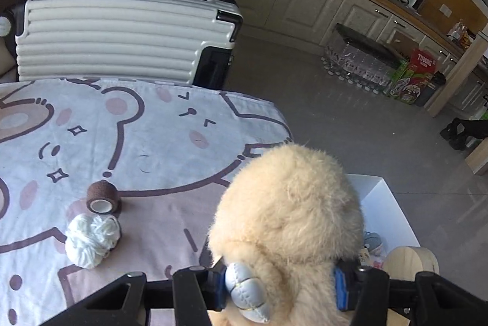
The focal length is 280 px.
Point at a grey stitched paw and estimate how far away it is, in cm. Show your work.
Location: (247, 293)
Edge pixels: (231, 300), (264, 286)
Size in the image = √((264 − 231)² + (300 − 286)²) = 36 px
Real size ≈ 1.4 cm
Depth = focal length × real size / size in the image = 280 × 1.4 / 36 = 10.9 cm
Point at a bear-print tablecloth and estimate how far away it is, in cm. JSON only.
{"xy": [137, 141], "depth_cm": 42.7}
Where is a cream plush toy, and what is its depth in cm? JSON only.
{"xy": [285, 217], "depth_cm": 11.6}
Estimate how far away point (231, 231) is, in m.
0.121
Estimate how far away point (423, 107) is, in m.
1.831
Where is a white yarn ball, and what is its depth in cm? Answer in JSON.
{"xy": [92, 242], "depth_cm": 26.7}
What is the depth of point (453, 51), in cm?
165.0
